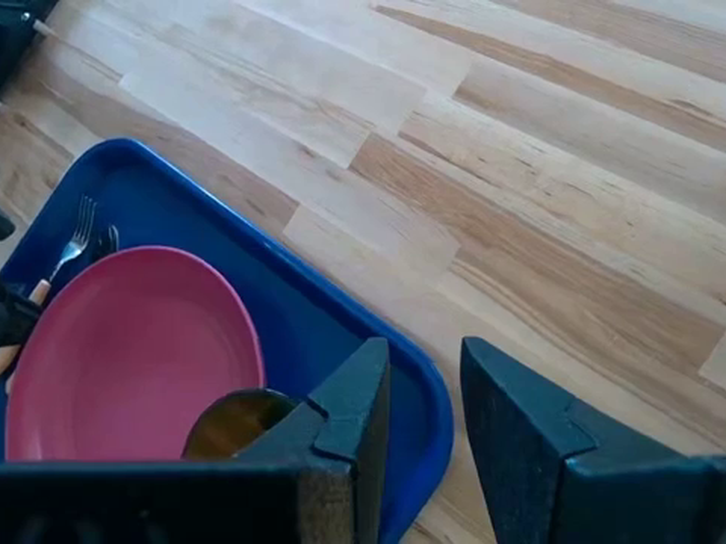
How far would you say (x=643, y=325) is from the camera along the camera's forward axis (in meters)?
0.302

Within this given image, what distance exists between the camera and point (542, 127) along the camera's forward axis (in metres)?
0.356

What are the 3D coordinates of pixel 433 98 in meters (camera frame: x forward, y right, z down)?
(0.395, 0.057, -0.140)

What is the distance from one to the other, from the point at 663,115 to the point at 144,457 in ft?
1.559

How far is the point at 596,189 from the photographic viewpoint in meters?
0.331

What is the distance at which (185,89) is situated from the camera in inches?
19.74

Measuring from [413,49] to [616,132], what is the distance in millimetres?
179

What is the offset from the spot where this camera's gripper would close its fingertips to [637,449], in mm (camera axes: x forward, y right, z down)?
(-49, 19, 4)

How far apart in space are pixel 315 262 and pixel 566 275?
0.627ft

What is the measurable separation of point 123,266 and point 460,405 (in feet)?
1.016

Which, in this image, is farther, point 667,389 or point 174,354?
point 174,354

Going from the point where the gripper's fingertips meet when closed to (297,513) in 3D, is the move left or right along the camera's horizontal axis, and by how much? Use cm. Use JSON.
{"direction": "left", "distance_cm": 2.0}

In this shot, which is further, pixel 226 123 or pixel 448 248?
pixel 226 123

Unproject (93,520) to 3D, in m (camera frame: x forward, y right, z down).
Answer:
(0.036, -0.020, 0.018)

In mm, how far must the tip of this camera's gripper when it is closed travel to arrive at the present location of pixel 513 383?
30

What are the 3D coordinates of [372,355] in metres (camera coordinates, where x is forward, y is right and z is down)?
(0.094, 0.002, 0.016)

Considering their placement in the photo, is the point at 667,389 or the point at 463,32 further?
the point at 463,32

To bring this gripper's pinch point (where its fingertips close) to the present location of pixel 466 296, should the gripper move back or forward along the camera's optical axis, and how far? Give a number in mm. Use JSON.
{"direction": "forward", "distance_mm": 240}

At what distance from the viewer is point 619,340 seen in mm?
305

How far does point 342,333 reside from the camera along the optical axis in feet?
1.241

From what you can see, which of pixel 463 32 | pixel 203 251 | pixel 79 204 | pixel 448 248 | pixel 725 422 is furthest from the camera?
pixel 79 204

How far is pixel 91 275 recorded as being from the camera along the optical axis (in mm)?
442

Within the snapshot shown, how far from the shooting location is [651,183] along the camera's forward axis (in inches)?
12.56

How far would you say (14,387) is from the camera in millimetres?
440

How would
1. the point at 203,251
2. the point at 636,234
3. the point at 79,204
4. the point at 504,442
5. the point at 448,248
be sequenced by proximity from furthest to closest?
the point at 79,204, the point at 203,251, the point at 448,248, the point at 636,234, the point at 504,442

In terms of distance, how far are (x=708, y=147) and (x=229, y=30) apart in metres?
0.436

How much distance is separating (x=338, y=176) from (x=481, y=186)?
12.0cm
